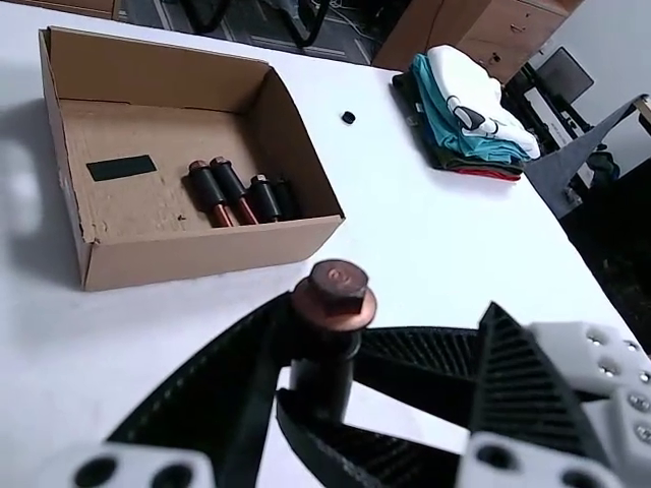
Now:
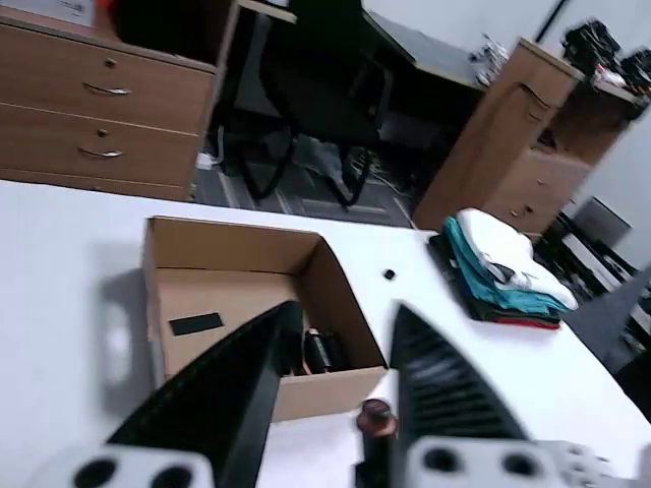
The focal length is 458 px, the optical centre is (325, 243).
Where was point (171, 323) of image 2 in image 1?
[88, 167]
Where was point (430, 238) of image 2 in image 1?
[395, 78]
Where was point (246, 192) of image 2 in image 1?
[187, 24]
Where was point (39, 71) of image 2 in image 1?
out of view
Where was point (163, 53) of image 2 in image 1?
out of view
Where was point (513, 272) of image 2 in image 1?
[481, 117]
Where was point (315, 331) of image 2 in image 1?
[263, 178]
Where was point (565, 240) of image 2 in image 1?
[526, 93]
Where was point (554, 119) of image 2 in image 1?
out of view
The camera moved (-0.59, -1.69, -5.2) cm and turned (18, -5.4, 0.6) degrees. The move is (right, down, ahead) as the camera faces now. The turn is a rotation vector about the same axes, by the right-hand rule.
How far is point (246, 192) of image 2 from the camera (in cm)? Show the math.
Match in image 1: (187, 24)
Lens distortion: small
With the camera's turn undone = (187, 24) rotated by (-18, 5.4, -0.6) degrees = (242, 186)
Parallax in y = 186 - 192 = -6 px, too small to triangulate
Depth ~ 216.6 cm
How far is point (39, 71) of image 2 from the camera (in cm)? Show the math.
Match in image 1: out of view, so can't triangulate
Depth ~ 113.0 cm
